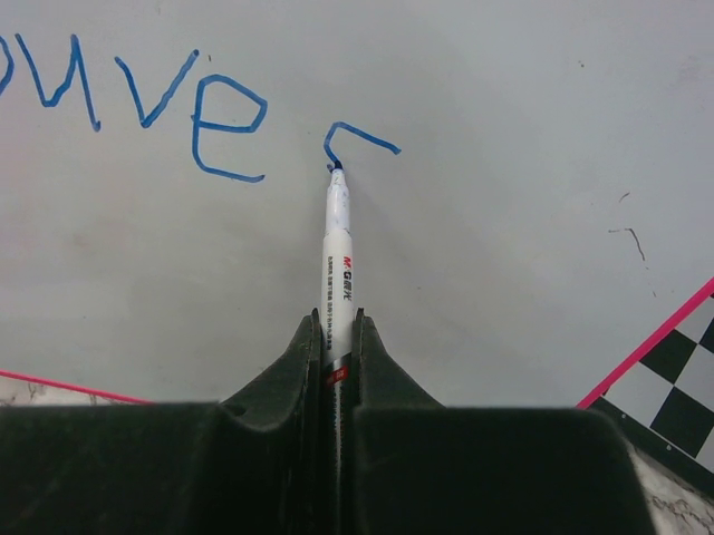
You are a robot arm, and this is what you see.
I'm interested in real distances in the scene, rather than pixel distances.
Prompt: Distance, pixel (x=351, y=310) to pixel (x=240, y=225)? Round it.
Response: approx 9 centimeters

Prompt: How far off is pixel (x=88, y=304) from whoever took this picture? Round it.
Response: I'd say 22 centimeters.

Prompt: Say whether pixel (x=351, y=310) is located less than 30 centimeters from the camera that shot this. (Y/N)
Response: Y

